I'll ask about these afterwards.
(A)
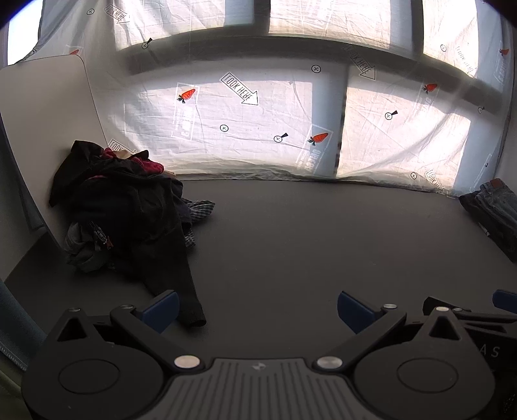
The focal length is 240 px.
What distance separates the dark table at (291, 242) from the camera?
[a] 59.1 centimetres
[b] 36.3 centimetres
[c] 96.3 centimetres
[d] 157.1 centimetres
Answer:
a
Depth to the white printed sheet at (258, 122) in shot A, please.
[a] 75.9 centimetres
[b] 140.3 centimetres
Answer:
a
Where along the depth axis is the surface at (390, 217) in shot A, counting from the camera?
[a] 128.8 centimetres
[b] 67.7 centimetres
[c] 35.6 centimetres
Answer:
b
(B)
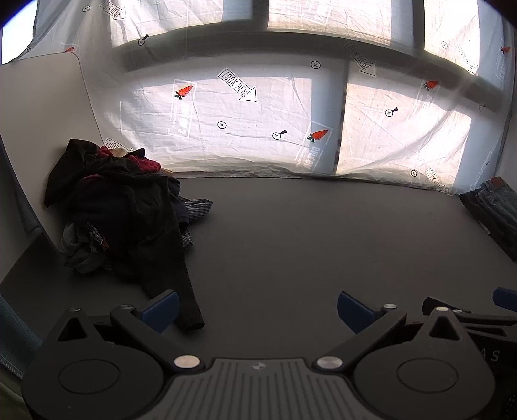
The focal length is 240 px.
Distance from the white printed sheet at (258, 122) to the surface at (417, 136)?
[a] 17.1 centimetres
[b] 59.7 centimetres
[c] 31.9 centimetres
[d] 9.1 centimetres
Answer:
b
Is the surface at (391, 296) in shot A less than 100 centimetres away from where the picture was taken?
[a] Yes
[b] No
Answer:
a
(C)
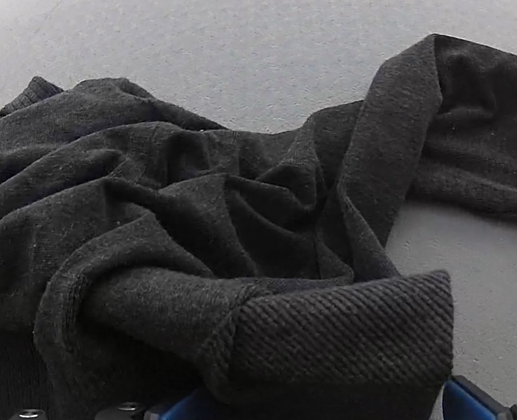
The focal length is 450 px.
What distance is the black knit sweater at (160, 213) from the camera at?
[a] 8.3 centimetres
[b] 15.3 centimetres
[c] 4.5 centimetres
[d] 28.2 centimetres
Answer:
b
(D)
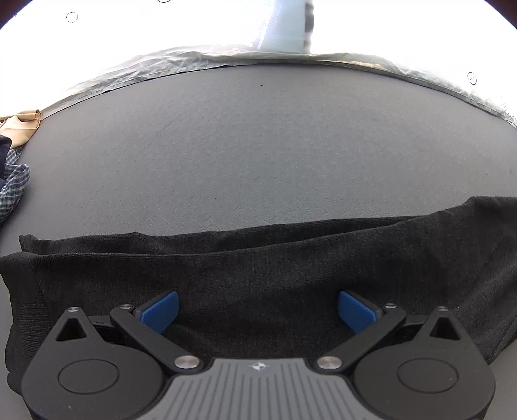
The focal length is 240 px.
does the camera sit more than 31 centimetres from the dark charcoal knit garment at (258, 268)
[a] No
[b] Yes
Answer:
a
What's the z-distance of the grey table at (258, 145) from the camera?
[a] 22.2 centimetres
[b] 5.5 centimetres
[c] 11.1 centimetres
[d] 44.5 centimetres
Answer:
a
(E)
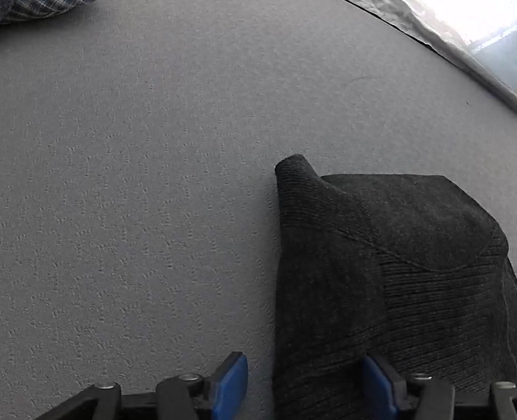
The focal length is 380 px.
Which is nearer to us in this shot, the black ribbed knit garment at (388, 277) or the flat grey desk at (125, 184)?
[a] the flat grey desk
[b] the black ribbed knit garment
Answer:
b
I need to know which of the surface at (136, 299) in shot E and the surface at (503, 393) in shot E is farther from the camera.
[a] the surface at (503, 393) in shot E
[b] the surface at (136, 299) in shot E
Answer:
b
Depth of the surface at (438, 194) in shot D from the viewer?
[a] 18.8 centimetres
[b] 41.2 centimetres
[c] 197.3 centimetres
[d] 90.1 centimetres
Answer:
a
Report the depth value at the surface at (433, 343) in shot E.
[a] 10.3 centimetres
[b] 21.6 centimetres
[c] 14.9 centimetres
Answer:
c
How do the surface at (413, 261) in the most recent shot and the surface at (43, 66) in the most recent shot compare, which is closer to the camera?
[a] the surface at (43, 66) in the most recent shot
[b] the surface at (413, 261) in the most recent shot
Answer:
b
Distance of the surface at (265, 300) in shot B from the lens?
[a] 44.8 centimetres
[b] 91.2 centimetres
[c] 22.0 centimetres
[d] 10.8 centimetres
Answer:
a
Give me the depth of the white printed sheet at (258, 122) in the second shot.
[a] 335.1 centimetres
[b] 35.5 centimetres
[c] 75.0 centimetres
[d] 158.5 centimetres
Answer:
c
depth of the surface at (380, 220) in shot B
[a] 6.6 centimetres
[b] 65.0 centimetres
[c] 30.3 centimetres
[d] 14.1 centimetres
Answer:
b
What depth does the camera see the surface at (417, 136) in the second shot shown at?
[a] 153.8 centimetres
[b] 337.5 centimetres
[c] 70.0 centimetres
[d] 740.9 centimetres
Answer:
c
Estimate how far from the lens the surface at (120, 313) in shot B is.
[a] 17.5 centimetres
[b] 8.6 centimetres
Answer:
b
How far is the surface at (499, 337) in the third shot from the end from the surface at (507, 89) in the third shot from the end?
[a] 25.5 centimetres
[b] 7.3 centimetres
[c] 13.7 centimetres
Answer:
c
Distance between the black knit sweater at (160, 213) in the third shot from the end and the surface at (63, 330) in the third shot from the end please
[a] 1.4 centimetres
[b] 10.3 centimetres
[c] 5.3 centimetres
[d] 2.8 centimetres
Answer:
c
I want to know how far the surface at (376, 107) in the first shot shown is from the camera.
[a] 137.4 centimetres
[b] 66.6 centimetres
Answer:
b
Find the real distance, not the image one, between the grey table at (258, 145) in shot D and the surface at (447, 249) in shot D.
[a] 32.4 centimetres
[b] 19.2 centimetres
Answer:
b
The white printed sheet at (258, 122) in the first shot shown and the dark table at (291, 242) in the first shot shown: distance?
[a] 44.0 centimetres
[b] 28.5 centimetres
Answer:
a
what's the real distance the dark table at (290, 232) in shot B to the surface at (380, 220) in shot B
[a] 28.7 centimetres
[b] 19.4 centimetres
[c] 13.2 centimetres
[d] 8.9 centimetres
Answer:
a
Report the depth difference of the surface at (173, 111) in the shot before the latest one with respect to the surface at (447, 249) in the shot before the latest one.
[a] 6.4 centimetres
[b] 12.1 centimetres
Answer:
b
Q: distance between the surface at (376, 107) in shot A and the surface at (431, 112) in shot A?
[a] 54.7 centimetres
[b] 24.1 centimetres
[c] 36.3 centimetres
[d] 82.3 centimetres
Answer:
b
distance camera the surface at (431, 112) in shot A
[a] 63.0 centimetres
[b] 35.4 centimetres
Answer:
a
